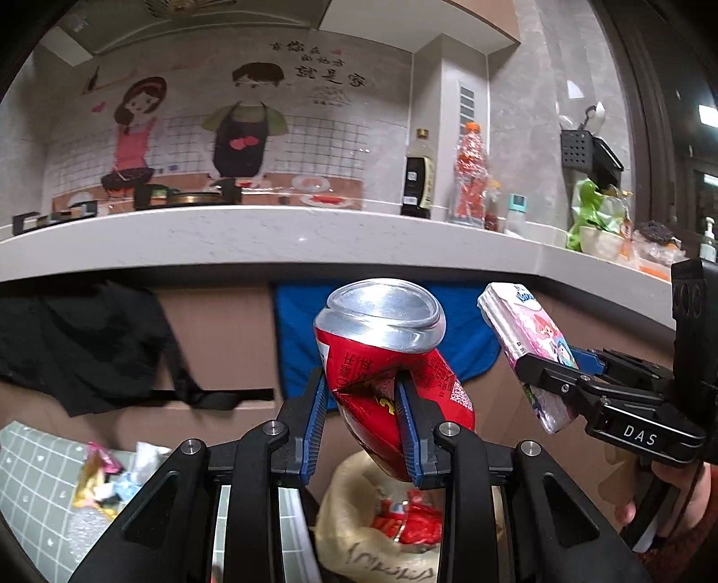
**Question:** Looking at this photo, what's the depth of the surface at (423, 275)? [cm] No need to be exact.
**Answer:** 33cm

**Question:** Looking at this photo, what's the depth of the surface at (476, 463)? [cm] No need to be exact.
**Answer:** 6cm

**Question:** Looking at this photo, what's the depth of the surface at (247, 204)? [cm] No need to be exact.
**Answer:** 73cm

